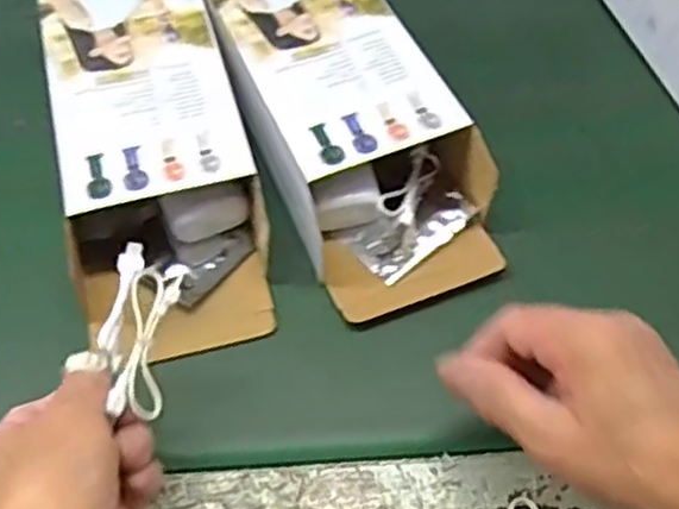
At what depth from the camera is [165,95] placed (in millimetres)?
463

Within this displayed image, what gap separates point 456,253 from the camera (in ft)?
1.503

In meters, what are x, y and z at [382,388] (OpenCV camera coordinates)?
(0.024, 0.074, 0.454)

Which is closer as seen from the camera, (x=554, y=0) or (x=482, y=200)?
(x=482, y=200)

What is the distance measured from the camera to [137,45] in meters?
0.487

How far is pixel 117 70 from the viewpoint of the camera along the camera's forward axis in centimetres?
47.5

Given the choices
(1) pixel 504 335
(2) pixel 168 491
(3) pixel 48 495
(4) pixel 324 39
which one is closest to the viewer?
(3) pixel 48 495

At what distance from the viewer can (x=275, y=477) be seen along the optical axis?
386 millimetres

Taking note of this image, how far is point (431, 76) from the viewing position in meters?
0.466

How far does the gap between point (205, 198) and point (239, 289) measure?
0.052 meters

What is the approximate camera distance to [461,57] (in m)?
0.633

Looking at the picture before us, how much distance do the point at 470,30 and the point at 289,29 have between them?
189mm

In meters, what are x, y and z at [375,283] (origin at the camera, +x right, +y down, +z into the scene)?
(0.019, 0.016, 0.448)

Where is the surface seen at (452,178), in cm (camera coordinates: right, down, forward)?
(6.6, -4.4, 48.3)

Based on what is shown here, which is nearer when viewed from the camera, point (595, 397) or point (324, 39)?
point (595, 397)

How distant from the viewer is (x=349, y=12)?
0.501 meters

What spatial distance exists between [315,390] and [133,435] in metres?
0.131

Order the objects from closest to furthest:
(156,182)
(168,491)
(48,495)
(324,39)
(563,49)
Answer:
(48,495) < (168,491) < (156,182) < (324,39) < (563,49)

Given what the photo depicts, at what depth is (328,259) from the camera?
45.2cm

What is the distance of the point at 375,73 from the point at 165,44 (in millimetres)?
124

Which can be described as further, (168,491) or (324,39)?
(324,39)

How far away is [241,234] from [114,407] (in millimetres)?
152

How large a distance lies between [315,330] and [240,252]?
0.195 feet
